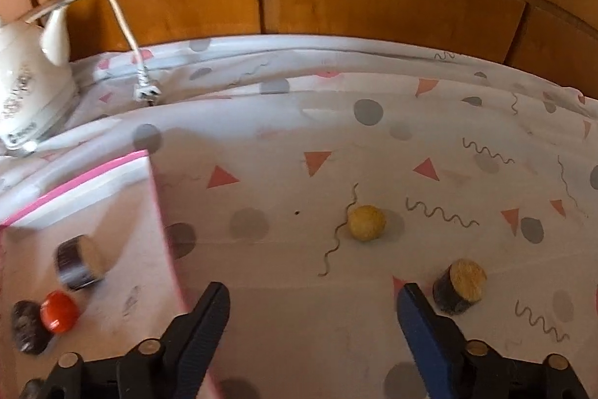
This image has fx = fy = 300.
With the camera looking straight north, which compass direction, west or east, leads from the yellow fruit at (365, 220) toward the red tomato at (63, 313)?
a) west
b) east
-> a) west
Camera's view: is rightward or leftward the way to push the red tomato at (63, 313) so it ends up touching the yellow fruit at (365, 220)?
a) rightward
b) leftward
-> a) rightward
